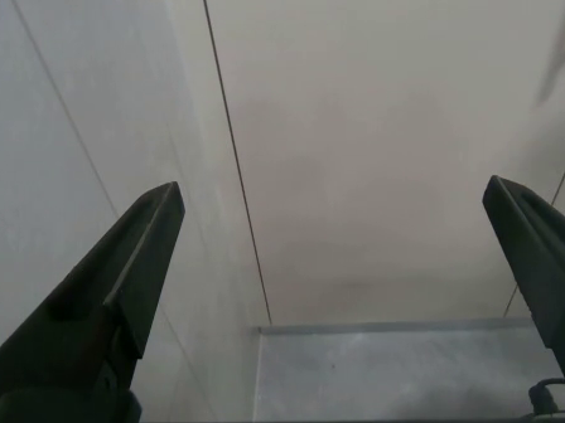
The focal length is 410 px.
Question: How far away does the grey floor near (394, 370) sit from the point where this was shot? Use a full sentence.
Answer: The grey floor near (394, 370) appears at a camera distance of 0.738 metres.

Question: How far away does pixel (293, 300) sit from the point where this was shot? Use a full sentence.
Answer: Pixel (293, 300) appears at a camera distance of 0.668 metres.

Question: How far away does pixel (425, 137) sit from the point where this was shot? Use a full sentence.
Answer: Pixel (425, 137) appears at a camera distance of 0.457 metres.

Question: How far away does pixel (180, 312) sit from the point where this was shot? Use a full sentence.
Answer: Pixel (180, 312) appears at a camera distance of 0.386 metres.

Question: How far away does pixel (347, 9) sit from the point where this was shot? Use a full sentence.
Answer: Pixel (347, 9) appears at a camera distance of 0.366 metres.

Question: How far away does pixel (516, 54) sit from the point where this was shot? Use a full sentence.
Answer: Pixel (516, 54) appears at a camera distance of 0.390 metres.

